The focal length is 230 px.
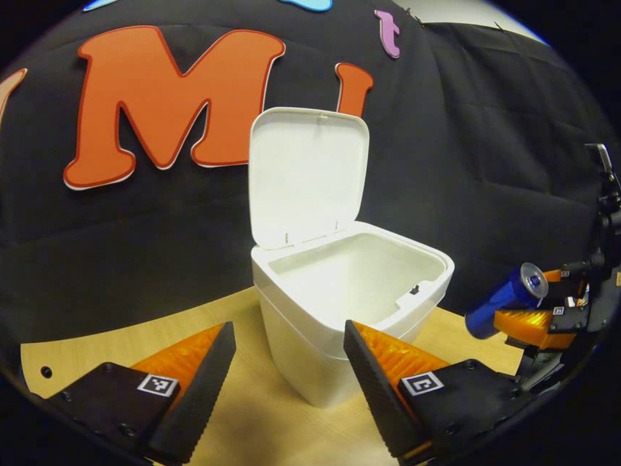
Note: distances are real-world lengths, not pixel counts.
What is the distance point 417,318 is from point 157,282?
45.0 centimetres

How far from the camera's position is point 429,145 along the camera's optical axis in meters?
0.650

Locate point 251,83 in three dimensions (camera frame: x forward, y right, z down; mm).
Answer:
(319, -97, -301)

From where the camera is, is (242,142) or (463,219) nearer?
(242,142)

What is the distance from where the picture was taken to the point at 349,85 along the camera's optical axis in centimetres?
48.9

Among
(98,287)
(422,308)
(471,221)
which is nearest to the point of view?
(422,308)

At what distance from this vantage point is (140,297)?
363mm

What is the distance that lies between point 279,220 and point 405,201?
1.942 ft

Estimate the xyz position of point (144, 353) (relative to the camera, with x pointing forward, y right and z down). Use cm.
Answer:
(33.9, -35.1, 30.5)

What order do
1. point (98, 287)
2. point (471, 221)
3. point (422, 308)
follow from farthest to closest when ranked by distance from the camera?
point (471, 221) → point (98, 287) → point (422, 308)

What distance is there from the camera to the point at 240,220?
0.454m

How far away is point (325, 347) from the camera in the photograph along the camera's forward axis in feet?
0.601

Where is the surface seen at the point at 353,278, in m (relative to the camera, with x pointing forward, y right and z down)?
(0.406, 0.080, 0.094)

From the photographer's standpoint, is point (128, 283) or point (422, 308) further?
point (128, 283)

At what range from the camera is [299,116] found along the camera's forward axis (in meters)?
0.255

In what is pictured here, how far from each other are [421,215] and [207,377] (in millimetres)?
794

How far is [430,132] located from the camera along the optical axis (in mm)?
634

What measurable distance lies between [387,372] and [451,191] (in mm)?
750

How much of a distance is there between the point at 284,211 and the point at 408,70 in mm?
816

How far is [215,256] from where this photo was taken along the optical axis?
45.1cm

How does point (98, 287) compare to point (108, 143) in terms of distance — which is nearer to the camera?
point (108, 143)

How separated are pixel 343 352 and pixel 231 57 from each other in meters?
0.490

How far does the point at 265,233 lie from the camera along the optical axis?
294 mm
